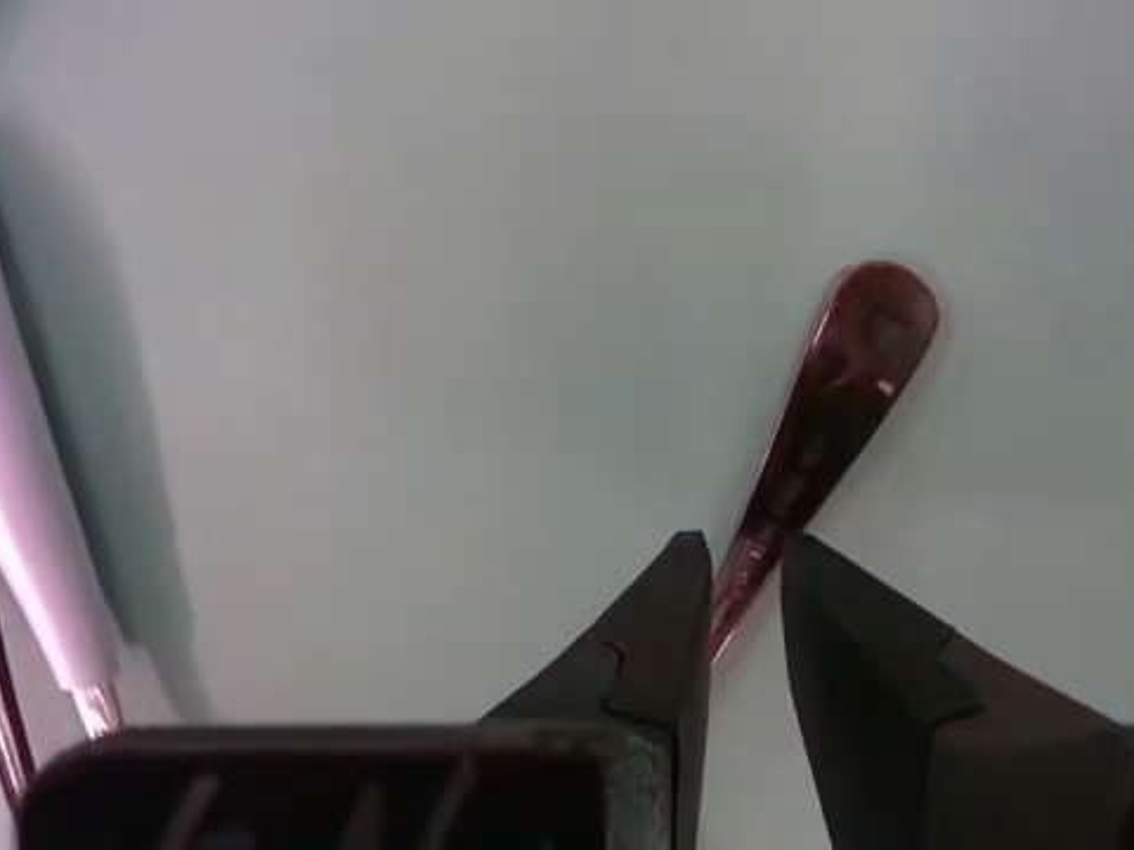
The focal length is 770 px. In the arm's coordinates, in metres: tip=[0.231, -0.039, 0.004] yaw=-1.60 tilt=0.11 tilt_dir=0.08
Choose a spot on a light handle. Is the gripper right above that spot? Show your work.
Light handle: at (10, 402)
Spot straight below the gripper: (743, 538)
Gap right in the picture: about -0.110 m
Gap up in the picture: about 0.023 m
Picture right, in the arm's axes = (cos(yaw), sin(yaw)) = (cos(-1.60), sin(-1.60)) = (-0.029, -1.000)
Picture up, in the arm's axes = (-sin(yaw), cos(yaw)) = (1.000, -0.029)
Move = gap right * picture right + gap up * picture up = -0.110 * (-0.029, -1.000) + 0.023 * (1.000, -0.029) = (0.026, 0.109) m
Goal = tip + move = (0.231, -0.039) + (0.026, 0.109) = (0.257, 0.070) m
Length of the move = sqrt(0.026^2 + 0.109^2) = 0.112 m
Lined up (within 0.02 m)? 0.112 >= 0.02, so no
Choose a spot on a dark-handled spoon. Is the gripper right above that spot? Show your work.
Dark-handled spoon: at (842, 390)
Spot straight below the gripper: (743, 538)
Gap right in the picture: about 0.013 m
Gap up in the picture: about 0.024 m
Picture right, in the arm's axes = (cos(yaw), sin(yaw)) = (cos(-1.60), sin(-1.60)) = (-0.029, -1.000)
Picture up, in the arm's axes = (-sin(yaw), cos(yaw)) = (1.000, -0.029)
Move = gap right * picture right + gap up * picture up = 0.013 * (-0.029, -1.000) + 0.024 * (1.000, -0.029) = (0.024, -0.014) m
Goal = tip + move = (0.231, -0.039) + (0.024, -0.014) = (0.255, -0.053) m
Length of the move = sqrt(0.024^2 + (-0.014)^2) = 0.028 m
Lined up (within 0.02 m)? 0.028 >= 0.02, so no
